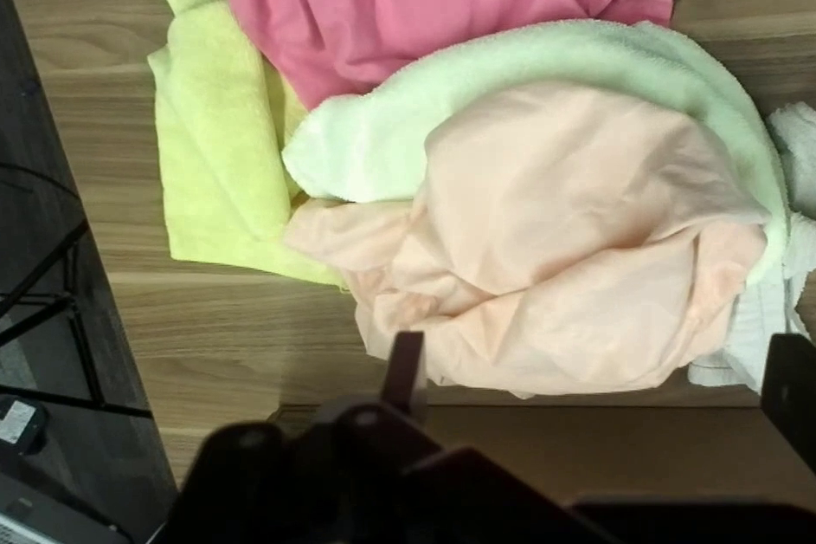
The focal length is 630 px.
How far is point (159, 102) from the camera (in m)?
0.475
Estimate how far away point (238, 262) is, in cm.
52.8
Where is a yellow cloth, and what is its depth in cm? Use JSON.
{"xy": [230, 113], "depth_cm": 43.4}
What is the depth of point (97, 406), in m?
1.474
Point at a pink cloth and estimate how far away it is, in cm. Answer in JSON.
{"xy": [565, 255], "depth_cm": 36.0}
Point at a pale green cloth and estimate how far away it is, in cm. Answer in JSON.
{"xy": [354, 153], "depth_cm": 42.2}
